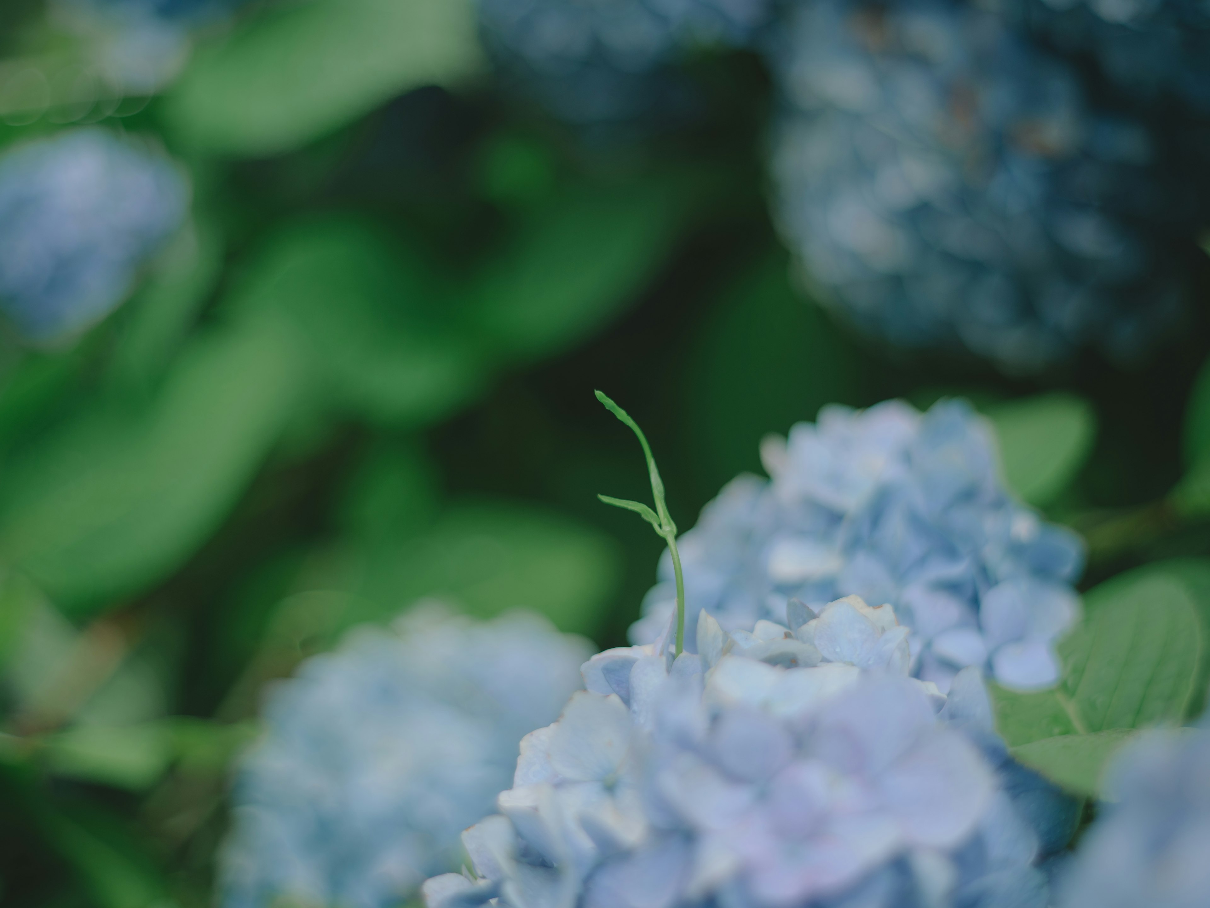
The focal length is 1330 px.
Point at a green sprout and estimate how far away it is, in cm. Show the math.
Pixel: (651, 515)
Edge pixels: (603, 393), (682, 650)
Apparent size = √((682 − 603)² + (650 − 393)²) = 269 px
Actual size ≈ 7.7 cm
Distance = focal length × actual size / apparent size = 1330 × 7.7 / 269 = 38.1 cm
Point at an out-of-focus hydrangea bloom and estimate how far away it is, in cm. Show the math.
Pixel: (888, 543)
Edge pixels: (703, 514), (1077, 568)
Apparent size = √((1077 − 703)² + (568 − 514)²) = 378 px
Actual size ≈ 12.7 cm
Distance = focal length × actual size / apparent size = 1330 × 12.7 / 378 = 44.7 cm
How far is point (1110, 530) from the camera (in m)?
0.599
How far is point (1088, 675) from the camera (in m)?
0.432
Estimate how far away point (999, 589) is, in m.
0.427
